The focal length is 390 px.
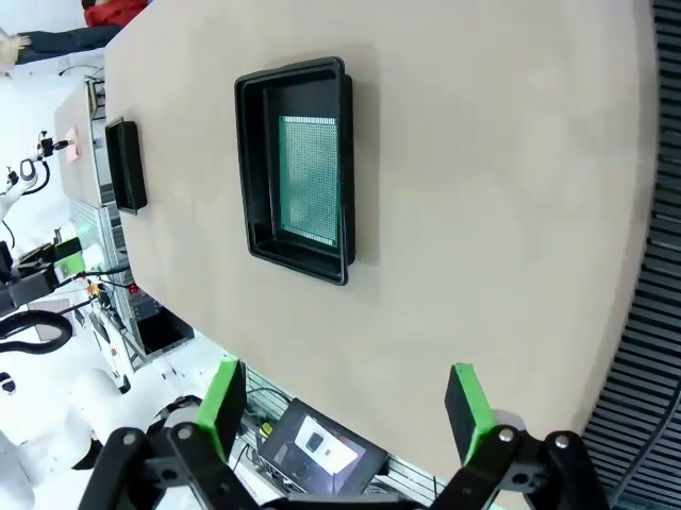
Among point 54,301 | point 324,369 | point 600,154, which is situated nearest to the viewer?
point 600,154

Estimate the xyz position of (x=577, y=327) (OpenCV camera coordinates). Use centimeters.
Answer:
(16.7, 4.4, 22.9)

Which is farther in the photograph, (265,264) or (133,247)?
(133,247)

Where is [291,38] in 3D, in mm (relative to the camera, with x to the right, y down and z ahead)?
(-46, -215, 315)

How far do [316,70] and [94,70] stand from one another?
11.304ft

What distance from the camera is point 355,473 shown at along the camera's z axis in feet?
2.05

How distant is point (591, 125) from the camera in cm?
18.5

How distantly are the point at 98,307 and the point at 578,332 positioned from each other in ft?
7.58

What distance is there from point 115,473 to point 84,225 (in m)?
2.27

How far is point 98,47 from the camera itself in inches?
84.96

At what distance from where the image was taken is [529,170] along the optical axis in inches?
8.77

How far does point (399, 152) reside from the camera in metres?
0.28

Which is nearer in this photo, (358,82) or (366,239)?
(358,82)

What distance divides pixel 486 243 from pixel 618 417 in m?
0.16

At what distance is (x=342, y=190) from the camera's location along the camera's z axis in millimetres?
298

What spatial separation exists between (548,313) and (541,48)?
18.0 cm

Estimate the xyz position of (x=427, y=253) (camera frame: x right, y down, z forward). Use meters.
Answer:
(0.070, -0.009, 0.298)

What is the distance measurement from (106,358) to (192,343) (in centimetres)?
189.6

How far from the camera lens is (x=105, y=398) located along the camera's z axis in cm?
70.5

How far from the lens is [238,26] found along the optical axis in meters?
0.35

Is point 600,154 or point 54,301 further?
point 54,301

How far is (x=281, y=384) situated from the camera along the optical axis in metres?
0.52

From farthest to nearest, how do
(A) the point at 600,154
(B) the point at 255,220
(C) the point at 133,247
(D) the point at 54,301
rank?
(D) the point at 54,301 → (C) the point at 133,247 → (B) the point at 255,220 → (A) the point at 600,154
